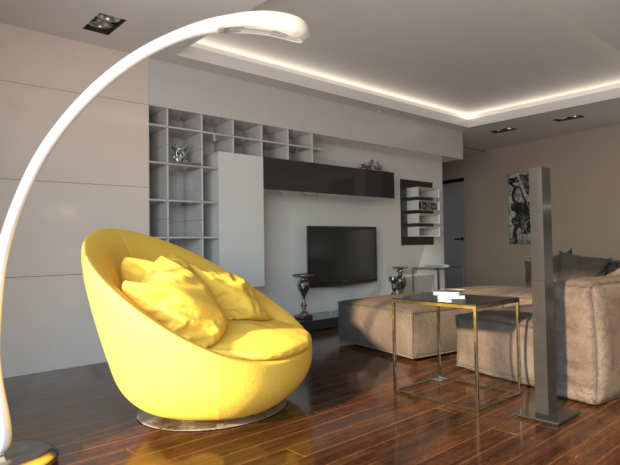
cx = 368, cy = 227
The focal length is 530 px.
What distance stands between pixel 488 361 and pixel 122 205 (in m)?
3.08

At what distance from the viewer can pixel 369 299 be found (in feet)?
15.3

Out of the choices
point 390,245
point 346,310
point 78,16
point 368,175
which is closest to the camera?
point 78,16

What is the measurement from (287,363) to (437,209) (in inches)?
204

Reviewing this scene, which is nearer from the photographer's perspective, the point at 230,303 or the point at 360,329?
the point at 230,303

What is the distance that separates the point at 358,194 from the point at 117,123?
2.71 metres

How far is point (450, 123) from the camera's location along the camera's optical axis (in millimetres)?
7196

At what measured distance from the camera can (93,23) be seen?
12.6 ft

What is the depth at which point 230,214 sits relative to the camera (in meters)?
5.00

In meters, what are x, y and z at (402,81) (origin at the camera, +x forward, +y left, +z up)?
(5.90, -0.38, 1.61)

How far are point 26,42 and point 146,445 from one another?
313cm

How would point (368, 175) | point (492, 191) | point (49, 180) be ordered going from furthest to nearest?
point (492, 191) > point (368, 175) > point (49, 180)

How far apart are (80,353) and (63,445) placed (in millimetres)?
1830

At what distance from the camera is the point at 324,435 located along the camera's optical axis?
8.16 ft

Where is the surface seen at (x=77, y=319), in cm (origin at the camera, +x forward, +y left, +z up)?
(404, 221, -70)

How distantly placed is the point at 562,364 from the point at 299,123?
145 inches

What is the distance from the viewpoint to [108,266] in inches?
104

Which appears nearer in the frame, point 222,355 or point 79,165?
point 222,355

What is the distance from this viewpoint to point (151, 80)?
4516 mm

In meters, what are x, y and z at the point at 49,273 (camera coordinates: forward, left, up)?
(3.93, 2.35, -0.34)

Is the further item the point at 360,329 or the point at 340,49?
the point at 340,49

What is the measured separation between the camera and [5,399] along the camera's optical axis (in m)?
2.18

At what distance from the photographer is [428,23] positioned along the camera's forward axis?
437 cm
